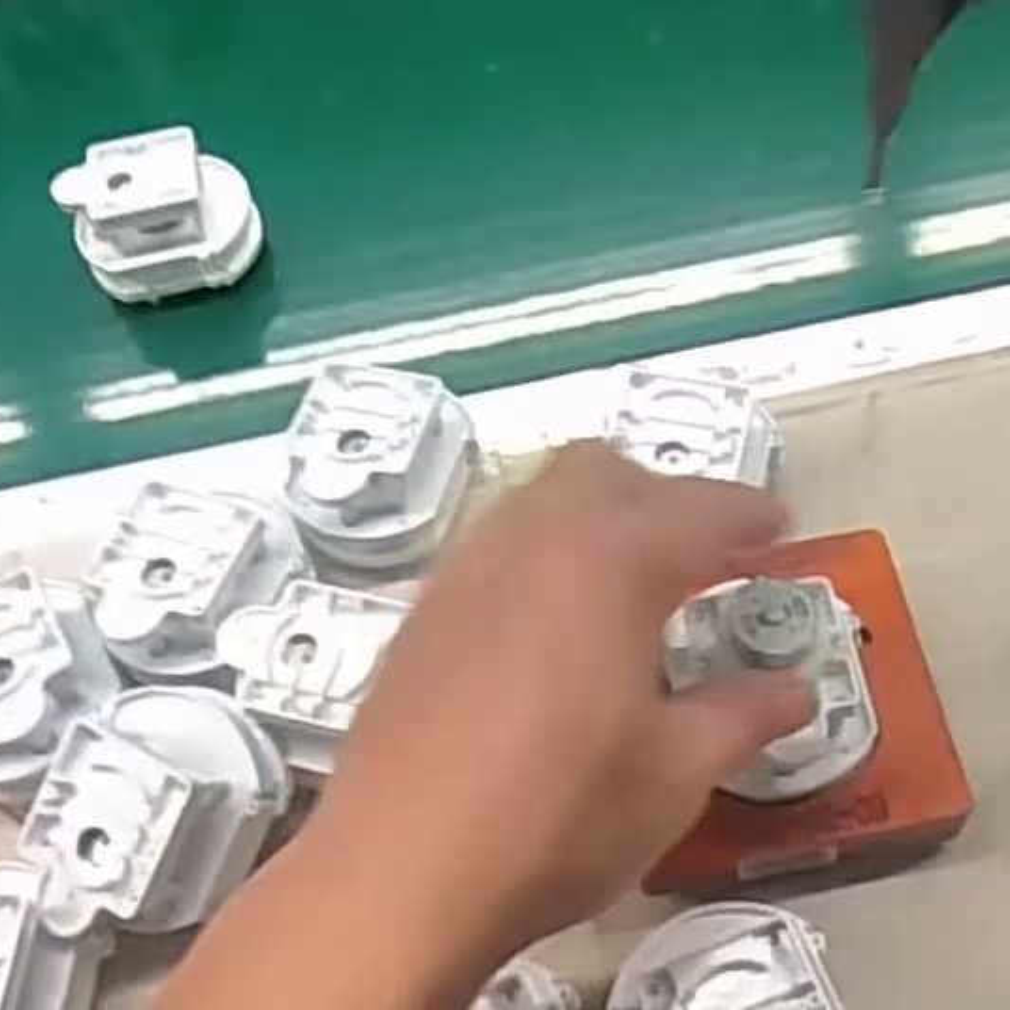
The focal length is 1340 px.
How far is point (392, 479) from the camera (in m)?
0.445
